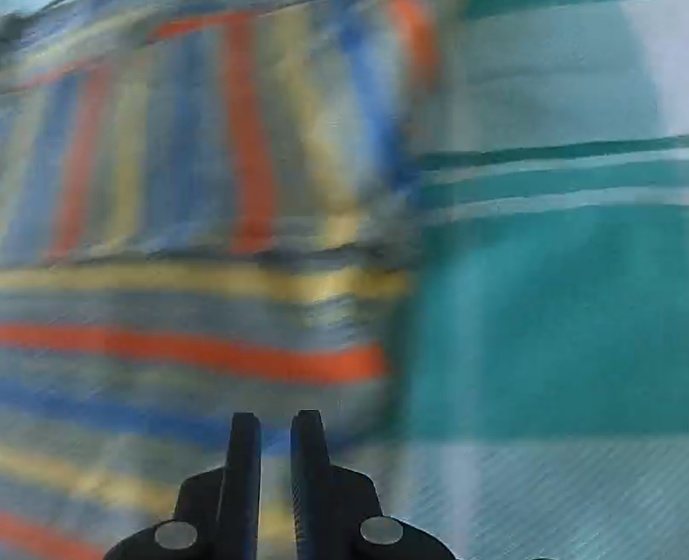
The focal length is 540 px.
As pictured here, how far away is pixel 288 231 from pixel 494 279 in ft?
0.222

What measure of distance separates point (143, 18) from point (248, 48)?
7.9cm

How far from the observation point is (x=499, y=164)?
16.9 cm

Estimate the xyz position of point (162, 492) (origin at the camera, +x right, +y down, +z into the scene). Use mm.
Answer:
(-54, 66, 149)

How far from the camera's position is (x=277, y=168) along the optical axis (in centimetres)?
18.7

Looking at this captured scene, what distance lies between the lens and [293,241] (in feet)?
0.565

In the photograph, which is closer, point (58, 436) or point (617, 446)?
point (617, 446)

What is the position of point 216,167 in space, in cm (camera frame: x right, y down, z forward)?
(-4.7, -4.3, 19.4)

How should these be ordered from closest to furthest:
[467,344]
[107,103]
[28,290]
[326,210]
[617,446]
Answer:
1. [617,446]
2. [467,344]
3. [326,210]
4. [28,290]
5. [107,103]

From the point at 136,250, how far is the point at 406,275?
0.100 meters

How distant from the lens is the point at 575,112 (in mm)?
167

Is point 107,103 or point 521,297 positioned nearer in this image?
point 521,297

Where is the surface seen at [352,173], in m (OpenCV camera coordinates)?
(0.003, -0.035, 0.174)

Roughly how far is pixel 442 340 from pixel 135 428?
10.1 centimetres

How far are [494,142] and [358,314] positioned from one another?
0.246ft

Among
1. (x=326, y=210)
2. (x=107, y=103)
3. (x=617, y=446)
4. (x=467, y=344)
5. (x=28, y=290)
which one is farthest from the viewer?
(x=107, y=103)

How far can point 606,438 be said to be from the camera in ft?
0.422

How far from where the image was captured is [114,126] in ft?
0.718

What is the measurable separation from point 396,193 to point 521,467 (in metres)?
0.089

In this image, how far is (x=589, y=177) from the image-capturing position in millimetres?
158

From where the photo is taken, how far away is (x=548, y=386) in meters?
0.139

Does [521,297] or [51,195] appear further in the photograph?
[51,195]

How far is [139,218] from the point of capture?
0.194 m
